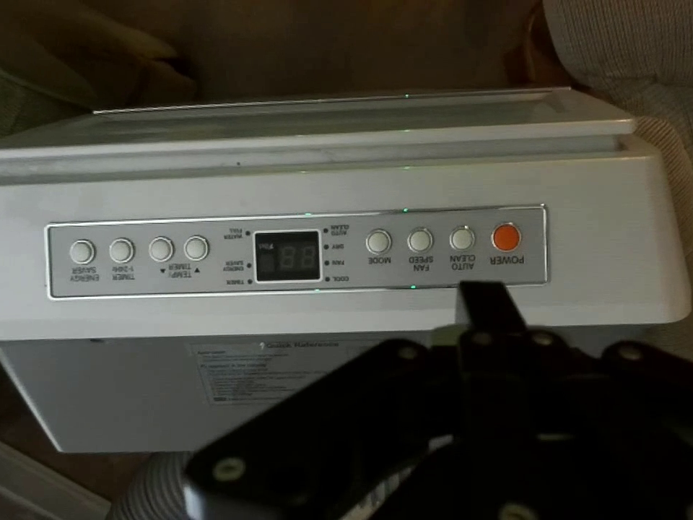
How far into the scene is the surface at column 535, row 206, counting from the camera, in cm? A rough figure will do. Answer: 31 cm
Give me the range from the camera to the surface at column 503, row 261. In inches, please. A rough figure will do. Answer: 12 in
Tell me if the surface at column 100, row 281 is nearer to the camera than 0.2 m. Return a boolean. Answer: False
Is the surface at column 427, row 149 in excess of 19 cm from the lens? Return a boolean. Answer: True
